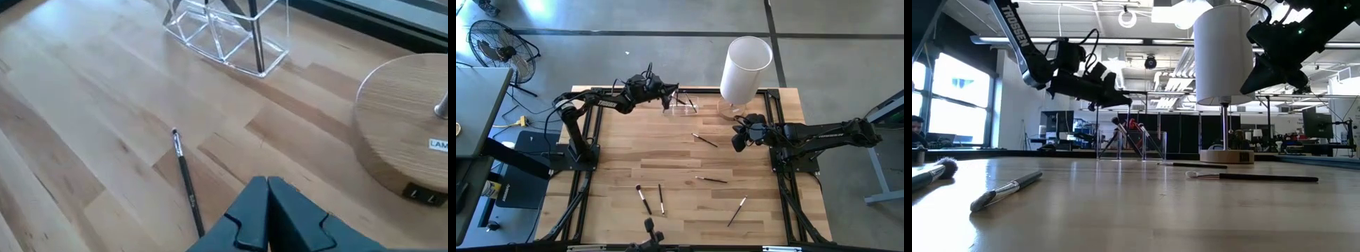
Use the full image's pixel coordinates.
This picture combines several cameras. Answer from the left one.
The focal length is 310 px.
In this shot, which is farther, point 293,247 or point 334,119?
point 334,119

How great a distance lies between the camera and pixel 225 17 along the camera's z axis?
0.424 meters

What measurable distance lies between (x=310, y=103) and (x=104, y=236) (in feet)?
0.774

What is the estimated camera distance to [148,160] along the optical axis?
31.7cm

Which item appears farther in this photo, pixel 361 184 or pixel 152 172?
pixel 152 172

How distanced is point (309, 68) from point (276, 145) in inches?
4.16

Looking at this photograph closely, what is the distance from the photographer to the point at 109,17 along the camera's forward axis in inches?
19.07

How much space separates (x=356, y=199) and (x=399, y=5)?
0.804 ft

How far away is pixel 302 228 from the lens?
0.218 ft

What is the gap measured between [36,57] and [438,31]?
519 mm

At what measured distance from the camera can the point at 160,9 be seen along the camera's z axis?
46.9 centimetres

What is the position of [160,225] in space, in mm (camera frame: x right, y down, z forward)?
(-56, 89, 273)

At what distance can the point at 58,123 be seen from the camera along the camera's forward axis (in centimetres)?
37.3

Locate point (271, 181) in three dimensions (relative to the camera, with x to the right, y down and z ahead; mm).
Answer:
(16, 18, 101)

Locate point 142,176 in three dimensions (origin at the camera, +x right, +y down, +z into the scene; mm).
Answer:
(-81, 51, 307)

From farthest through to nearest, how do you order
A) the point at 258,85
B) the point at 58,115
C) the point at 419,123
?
1. the point at 58,115
2. the point at 258,85
3. the point at 419,123

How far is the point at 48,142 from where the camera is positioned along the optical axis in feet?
1.178

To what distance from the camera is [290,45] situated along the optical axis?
0.371 metres

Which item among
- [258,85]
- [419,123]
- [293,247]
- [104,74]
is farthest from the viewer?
[104,74]

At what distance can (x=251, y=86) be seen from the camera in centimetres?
34.6

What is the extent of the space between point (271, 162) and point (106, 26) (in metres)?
0.342

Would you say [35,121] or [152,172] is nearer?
[152,172]

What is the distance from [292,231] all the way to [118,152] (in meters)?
0.289
